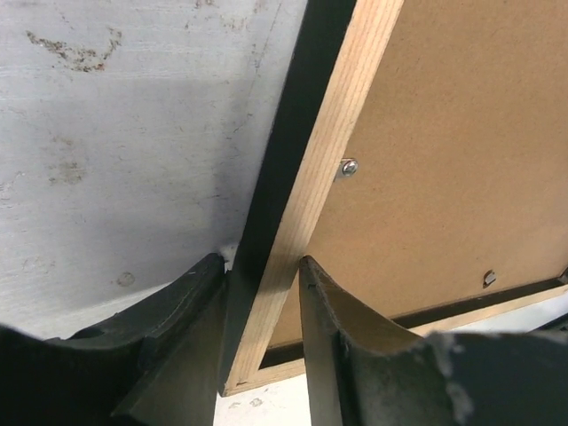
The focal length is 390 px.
Estimate how far from the lens point 429,404 is. (Unit: centimetres)
Answer:
3.1 centimetres.
Estimate the camera's range to point 95,170. (Unit: centimetres)
Answer:
10.6 centimetres.
which is nearer, point 229,129 or point 371,315
Answer:
Point 371,315.
How far is point 537,101 from me, looking through this camera? (Unit: centimetres)
Answer:
17.6 centimetres.
Of point 170,258 and point 168,122, which has the smaller depth?
Answer:
Point 168,122.
How distant is point 429,404 from point 229,129? (Unit: centimetres)
Answer:
10.1 centimetres.
